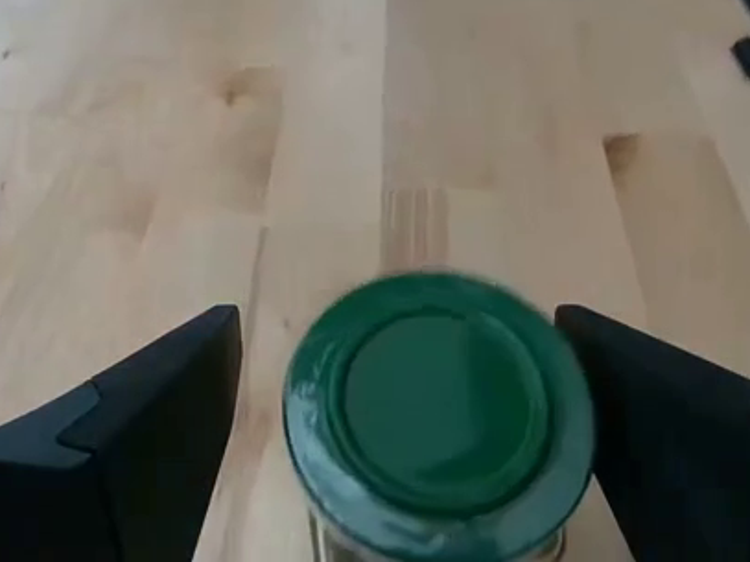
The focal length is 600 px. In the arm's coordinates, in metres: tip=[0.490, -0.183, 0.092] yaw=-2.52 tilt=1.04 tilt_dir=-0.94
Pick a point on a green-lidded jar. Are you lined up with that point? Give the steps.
Green-lidded jar: pixel (441, 433)
Going straight down, the gripper lands at: (393, 340)
Error right in the image ≈ 0.004 m
Error up in the image ≈ -0.024 m
Image right, in the arm's axes = (cos(yaw), sin(yaw)) = (cos(-2.52), sin(-2.52)) = (-0.813, -0.582)
Image up, in the arm's axes = (-sin(yaw), cos(yaw)) = (0.582, -0.813)
Move = error right × image right + error up × image up = 0.004 × (-0.813, -0.582) + (-0.024) × (0.582, -0.813) = (-0.017, 0.017) m
New position = tip + move = (0.490, -0.183) + (-0.017, 0.017) = (0.473, -0.166) m
Distance to move = √((-0.017)² + 0.017²) = 0.024 m
Lined up (within 0.02 m)? 0.024 ≥ 0.02, so no
